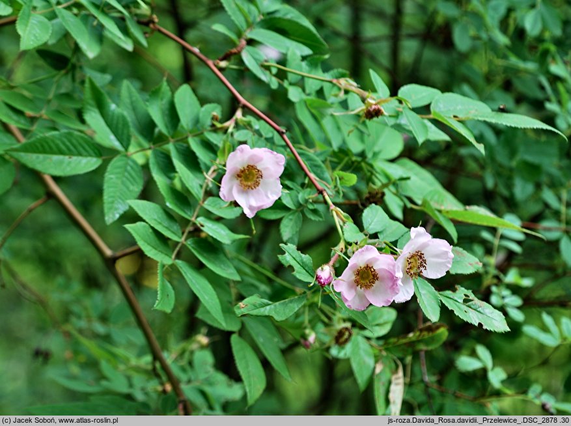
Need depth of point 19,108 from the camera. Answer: around 25.2 inches
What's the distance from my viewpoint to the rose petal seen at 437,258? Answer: around 20.6 inches
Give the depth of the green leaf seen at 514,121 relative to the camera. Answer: around 22.3 inches
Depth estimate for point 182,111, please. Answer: around 24.5 inches
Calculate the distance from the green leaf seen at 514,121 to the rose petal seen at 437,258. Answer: around 4.4 inches
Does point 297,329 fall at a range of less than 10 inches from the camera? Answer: no
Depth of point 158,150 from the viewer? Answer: around 24.7 inches
